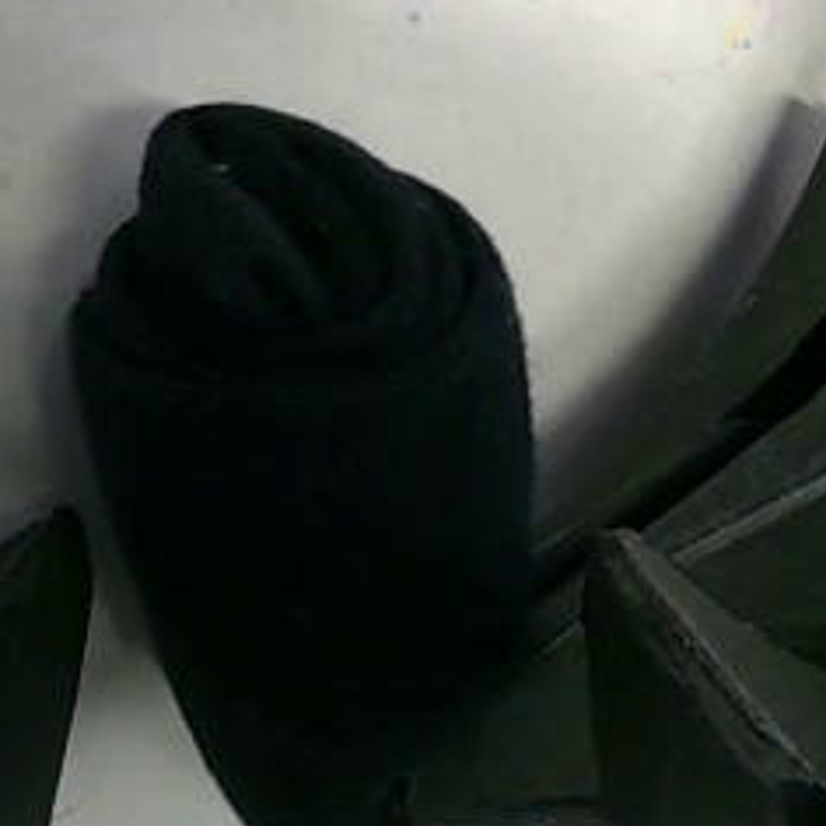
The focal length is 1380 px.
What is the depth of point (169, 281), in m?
0.134
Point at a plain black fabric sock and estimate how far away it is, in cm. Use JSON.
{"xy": [299, 358], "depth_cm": 13.5}
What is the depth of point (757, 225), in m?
0.224
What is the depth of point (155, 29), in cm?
13.7
